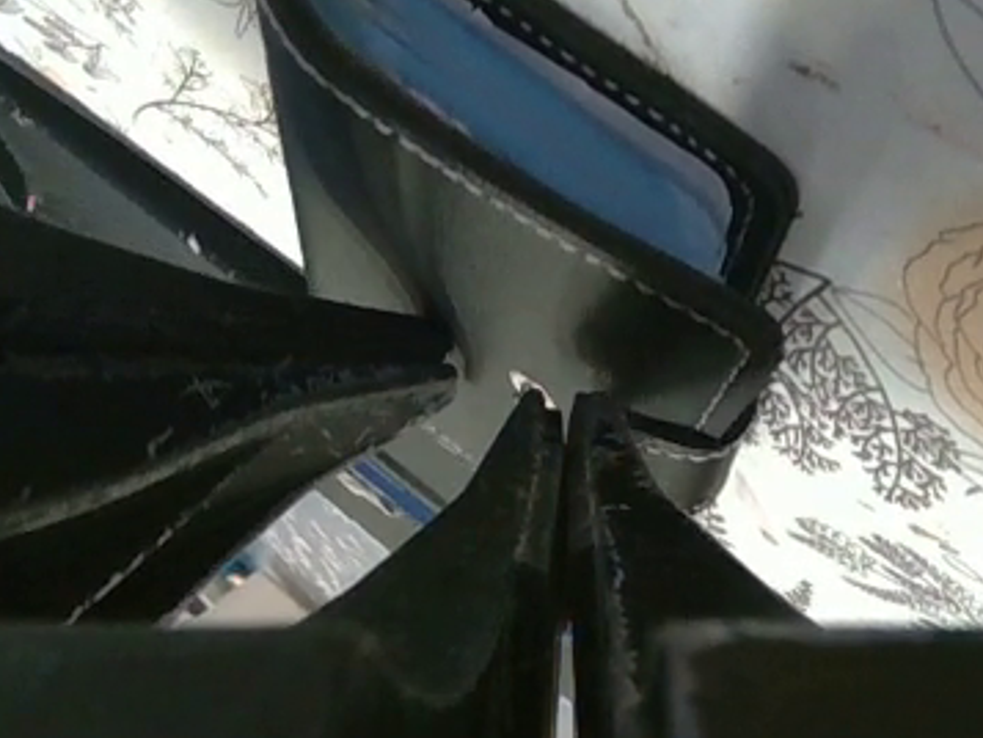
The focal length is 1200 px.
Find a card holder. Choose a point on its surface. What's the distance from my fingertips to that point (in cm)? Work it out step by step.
Where the fingertips would meet: at (569, 411), depth ≈ 14.9 cm
Card holder: at (543, 207), depth ≈ 13.1 cm
Ahead = object depth − fingertip depth = 13.1 − 14.9 = -1.8 cm
Right of the fingertips ≈ -0.3 cm
Down from the fingertips ≈ -2.5 cm
Distance = √(ahead² + right² + down²) = √((-1.8)² + (-0.3)² + (-2.5)²) = 3.1 cm
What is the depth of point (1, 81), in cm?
33.4
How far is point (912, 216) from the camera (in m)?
0.12
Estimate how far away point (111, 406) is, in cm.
12.9
